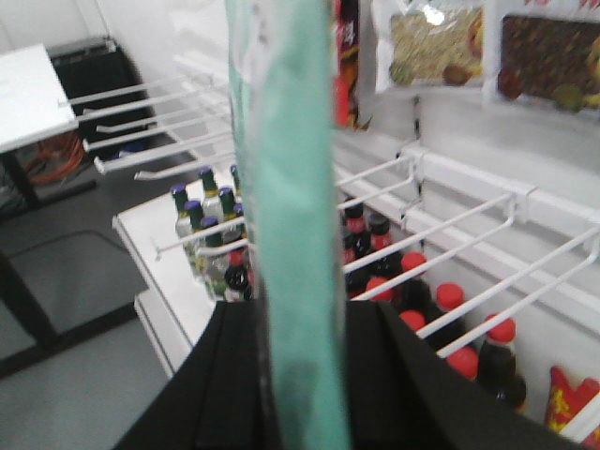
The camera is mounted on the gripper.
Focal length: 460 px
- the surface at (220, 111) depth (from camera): 1078 mm
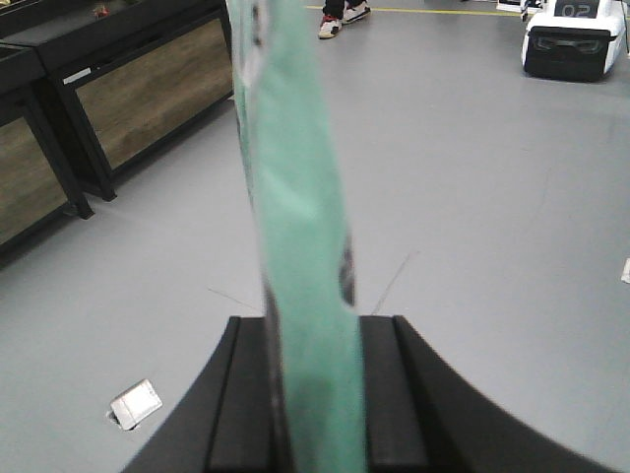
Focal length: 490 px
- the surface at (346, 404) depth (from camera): 87 mm
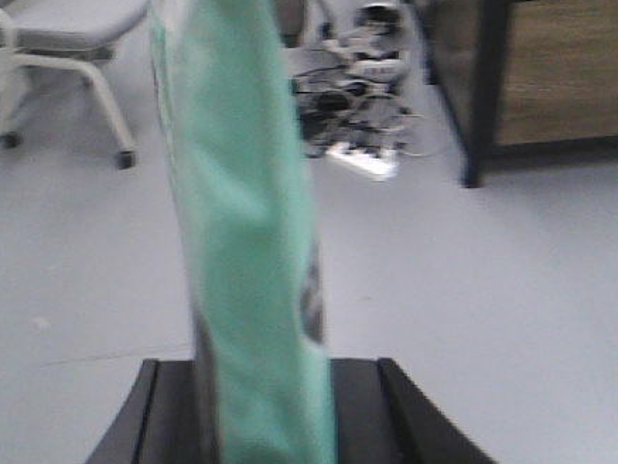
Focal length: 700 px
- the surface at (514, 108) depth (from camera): 1824 mm
